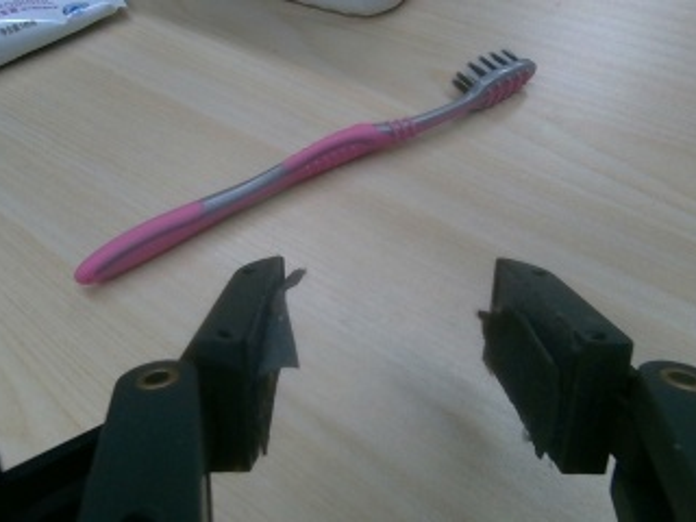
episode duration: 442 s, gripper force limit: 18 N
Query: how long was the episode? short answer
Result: 442 s
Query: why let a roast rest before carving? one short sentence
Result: Resting lets the juices settle so less runs out when you cut it.
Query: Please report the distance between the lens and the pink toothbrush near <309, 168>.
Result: 6.9 inches
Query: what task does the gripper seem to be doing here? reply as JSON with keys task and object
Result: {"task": "approaching to pick up", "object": "toothbrush"}
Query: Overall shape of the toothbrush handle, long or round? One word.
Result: long
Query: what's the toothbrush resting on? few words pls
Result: a light wood-grain tabletop
